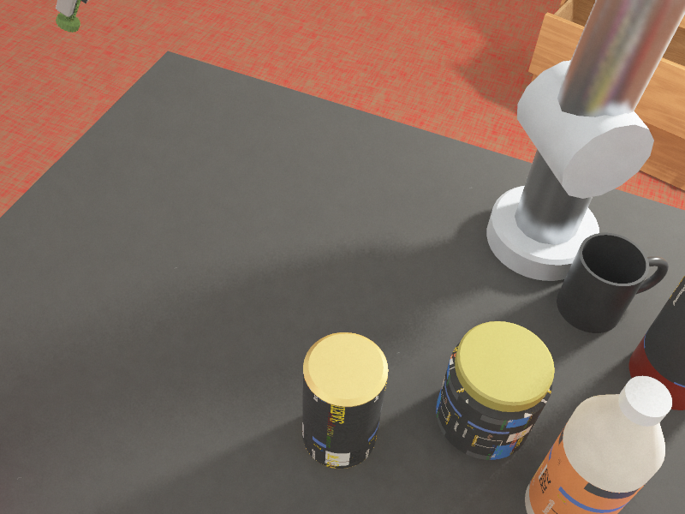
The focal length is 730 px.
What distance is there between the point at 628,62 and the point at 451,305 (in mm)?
289

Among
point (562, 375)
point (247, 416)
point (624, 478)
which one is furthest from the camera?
point (562, 375)

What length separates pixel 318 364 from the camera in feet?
1.832

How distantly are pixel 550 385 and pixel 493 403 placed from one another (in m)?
0.051

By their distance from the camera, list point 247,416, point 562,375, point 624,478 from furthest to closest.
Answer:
point 562,375 > point 247,416 > point 624,478

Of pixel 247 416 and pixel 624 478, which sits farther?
pixel 247 416

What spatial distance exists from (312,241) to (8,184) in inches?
45.94

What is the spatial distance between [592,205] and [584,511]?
16.31 inches

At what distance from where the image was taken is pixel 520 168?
887 millimetres

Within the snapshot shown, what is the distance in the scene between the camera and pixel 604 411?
49.7 centimetres

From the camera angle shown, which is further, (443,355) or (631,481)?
(443,355)

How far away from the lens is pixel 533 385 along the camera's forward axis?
22.78 inches

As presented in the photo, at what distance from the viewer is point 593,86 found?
61.7cm

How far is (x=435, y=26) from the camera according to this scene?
2177 mm

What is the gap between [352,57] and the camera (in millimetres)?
2059

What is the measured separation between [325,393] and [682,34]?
1546 millimetres

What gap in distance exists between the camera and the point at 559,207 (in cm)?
72.2

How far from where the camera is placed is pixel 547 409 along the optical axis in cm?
67.9

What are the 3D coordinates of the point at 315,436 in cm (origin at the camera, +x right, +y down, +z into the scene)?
(-2.2, 14.8, 59.8)

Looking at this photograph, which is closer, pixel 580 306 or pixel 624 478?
pixel 624 478

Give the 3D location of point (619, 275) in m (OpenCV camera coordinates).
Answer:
(0.284, 0.019, 0.744)

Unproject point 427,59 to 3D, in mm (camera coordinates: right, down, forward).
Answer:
(243, -564, 2071)

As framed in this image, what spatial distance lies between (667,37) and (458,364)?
0.310 metres
